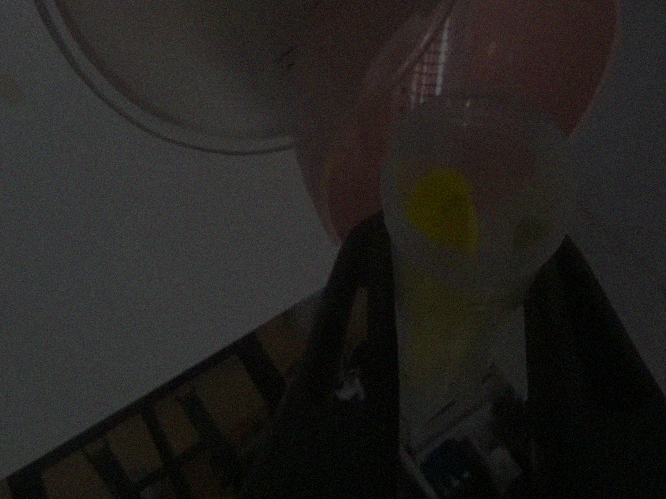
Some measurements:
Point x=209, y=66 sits 0.22 meters from the camera.
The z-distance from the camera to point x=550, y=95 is 0.26 meters.
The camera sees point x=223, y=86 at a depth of 0.23 meters.
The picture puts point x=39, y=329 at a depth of 0.28 meters.
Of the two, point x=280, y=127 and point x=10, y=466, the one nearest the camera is point x=280, y=127.
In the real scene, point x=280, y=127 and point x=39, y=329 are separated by 0.15 meters, point to point.
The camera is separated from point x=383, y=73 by 0.16 meters.
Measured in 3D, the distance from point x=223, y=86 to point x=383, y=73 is 0.09 meters.
